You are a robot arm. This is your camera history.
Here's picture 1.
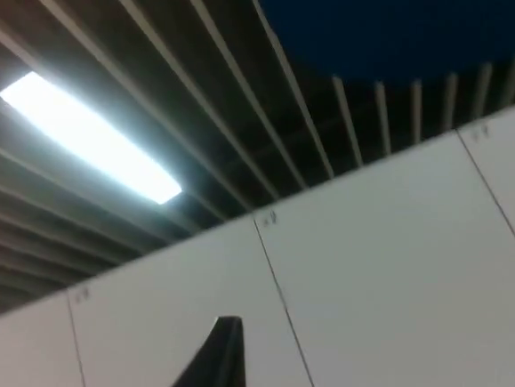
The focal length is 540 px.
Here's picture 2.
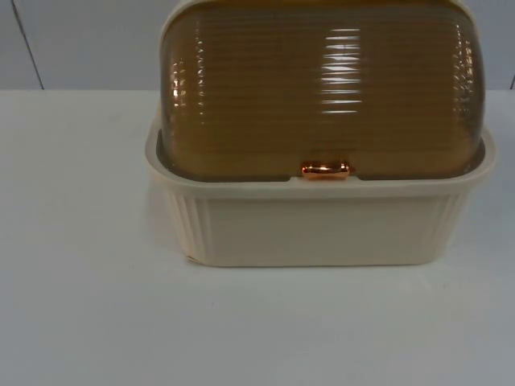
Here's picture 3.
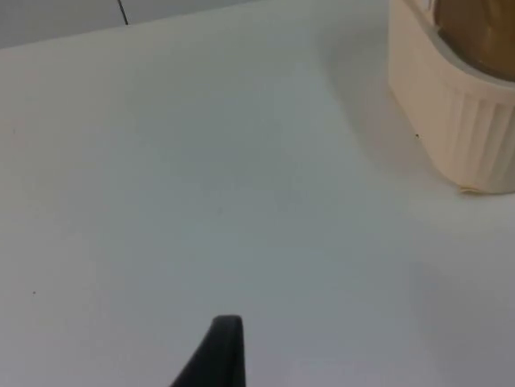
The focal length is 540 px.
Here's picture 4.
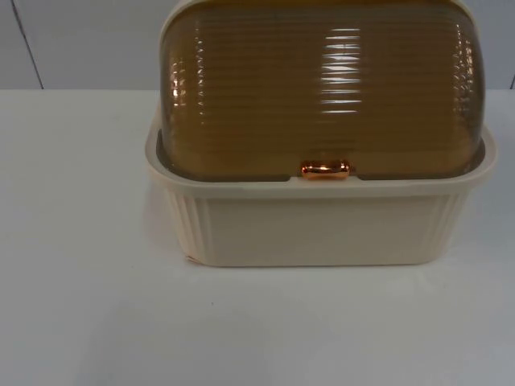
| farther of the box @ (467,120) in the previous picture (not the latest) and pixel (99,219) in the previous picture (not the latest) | Pixel (99,219) in the previous picture (not the latest) |
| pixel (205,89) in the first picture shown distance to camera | 2.92 metres |
